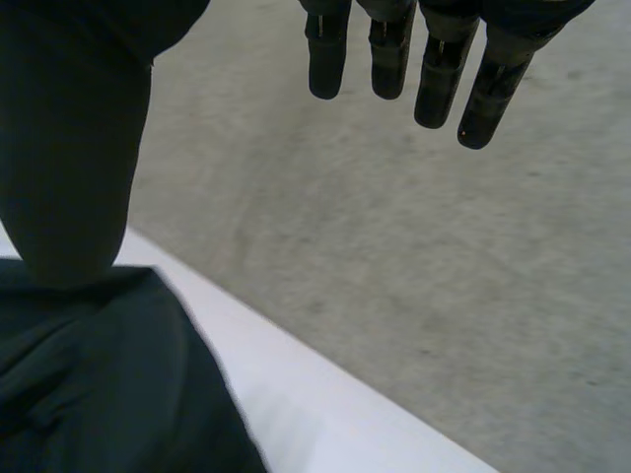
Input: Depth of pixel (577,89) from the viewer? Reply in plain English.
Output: The camera is separated from pixel (577,89) by 555 millimeters.
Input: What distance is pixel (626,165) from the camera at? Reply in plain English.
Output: Pixel (626,165) sits 548 millimeters from the camera.
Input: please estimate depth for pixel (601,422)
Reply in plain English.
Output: Pixel (601,422) appears at a camera distance of 594 millimeters.
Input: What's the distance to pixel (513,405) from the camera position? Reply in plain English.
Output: Relative to the camera, pixel (513,405) sits at a depth of 625 millimeters.
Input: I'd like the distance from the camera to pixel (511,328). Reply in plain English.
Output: From the viewpoint of this photo, pixel (511,328) is 614 millimeters away.
